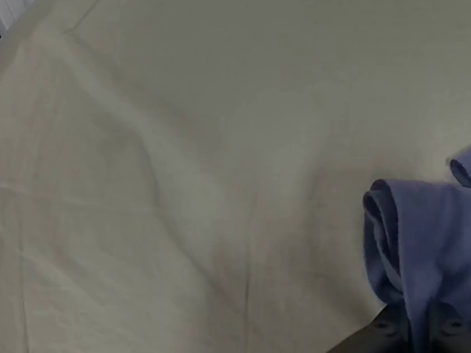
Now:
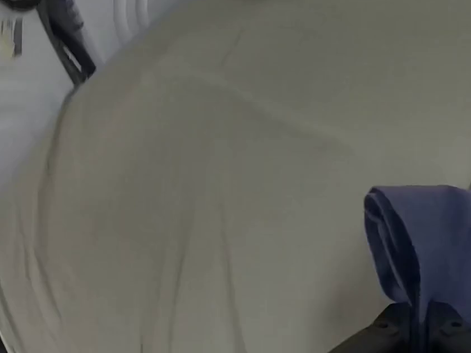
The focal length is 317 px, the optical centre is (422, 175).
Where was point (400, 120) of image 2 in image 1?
[227, 84]
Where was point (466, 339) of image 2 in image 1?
on the gripper
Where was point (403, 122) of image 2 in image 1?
[230, 88]
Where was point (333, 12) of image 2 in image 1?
out of view
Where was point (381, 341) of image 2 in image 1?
on the gripper
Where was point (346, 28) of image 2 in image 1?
out of view
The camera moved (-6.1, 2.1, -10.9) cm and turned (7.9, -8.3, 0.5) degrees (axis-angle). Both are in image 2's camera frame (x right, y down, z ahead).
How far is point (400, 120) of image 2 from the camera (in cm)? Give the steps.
Match in image 1: (227, 84)
Lens distortion: too large to triangulate
Depth ~ 26.8 cm
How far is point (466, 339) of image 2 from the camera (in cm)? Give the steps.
Match in image 1: it moves with the camera, so can't triangulate
Depth ~ 8.3 cm
